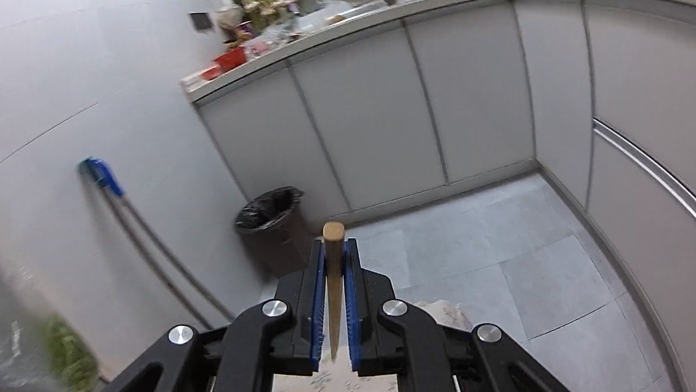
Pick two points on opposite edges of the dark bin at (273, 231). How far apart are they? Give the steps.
Real span ≈ 23.9 cm
Edge pixels: (244, 244), (306, 223)
Apparent span = √((306 - 244)² + (244 - 223)²) = 65 px
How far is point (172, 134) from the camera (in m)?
0.890
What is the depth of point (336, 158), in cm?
111.7
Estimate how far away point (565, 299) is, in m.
0.607
